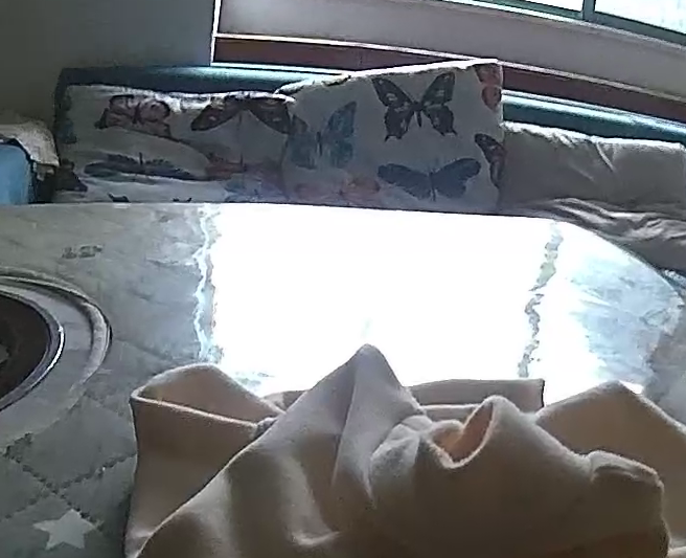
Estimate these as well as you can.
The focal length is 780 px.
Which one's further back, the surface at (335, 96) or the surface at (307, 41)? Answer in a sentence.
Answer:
In this photo, of the surface at (335, 96) and the surface at (307, 41), the more distant one is the surface at (307, 41).
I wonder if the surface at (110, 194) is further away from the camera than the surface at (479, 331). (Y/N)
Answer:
Y.
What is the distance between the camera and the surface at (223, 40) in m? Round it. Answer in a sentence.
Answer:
The estimated depth of the surface at (223, 40) from the camera is 2.3 metres.
